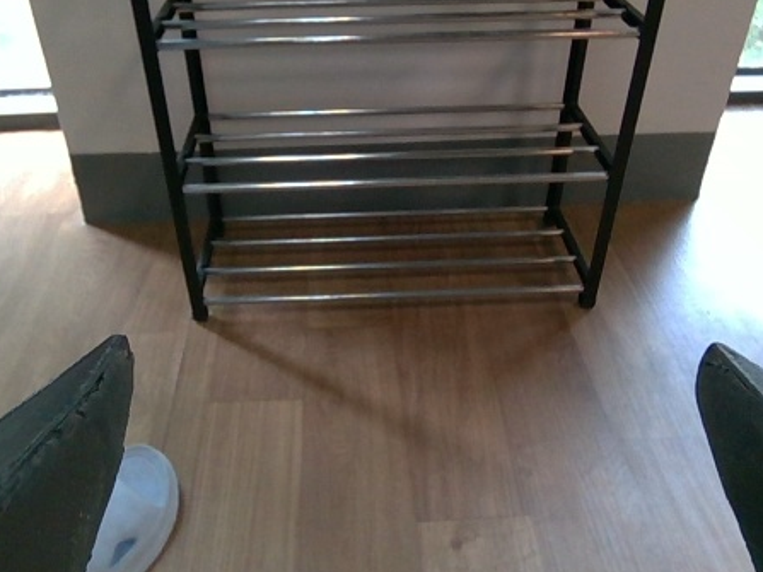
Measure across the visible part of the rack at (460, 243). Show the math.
Real size ≈ 49.1 cm
Edges: (140, 54), (652, 54)
Size in the image = 652 - 140 = 512 px
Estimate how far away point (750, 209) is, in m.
1.028
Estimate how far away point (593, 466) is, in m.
0.656
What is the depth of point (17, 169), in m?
1.169
